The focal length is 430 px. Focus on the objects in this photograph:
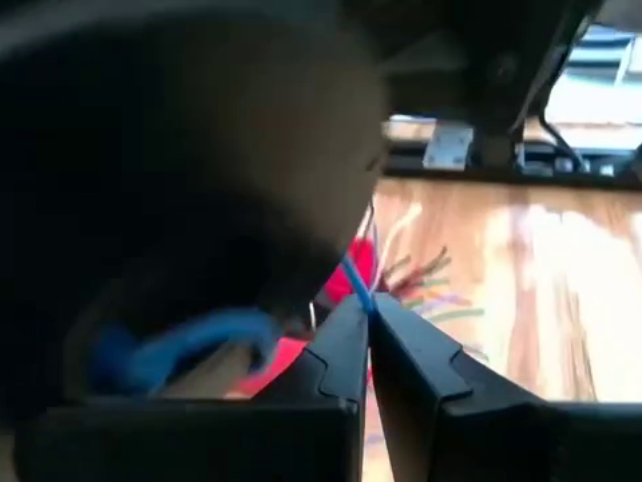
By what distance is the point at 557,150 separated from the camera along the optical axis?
0.470m

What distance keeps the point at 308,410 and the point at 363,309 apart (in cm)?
5.9

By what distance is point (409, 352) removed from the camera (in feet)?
0.234

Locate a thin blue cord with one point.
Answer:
[357,283]

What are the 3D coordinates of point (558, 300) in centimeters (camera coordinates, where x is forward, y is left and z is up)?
(34.8, -19.2, -4.8)

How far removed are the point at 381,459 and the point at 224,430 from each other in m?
0.277

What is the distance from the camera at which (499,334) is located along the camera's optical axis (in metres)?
0.332

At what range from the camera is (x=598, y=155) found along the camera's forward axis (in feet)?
1.493

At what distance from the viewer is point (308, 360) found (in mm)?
69

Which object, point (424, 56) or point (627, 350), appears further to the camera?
point (627, 350)

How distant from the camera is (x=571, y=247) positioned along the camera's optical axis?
0.388m

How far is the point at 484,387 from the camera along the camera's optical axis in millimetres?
60

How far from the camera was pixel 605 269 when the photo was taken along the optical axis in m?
0.364

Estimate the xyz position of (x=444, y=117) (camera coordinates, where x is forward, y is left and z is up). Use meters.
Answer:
(0.122, -0.035, 0.035)

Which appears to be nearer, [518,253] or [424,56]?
[424,56]

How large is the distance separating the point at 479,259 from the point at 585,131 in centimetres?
22.9

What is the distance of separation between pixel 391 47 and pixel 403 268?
0.314 m

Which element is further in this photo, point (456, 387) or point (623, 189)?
point (623, 189)
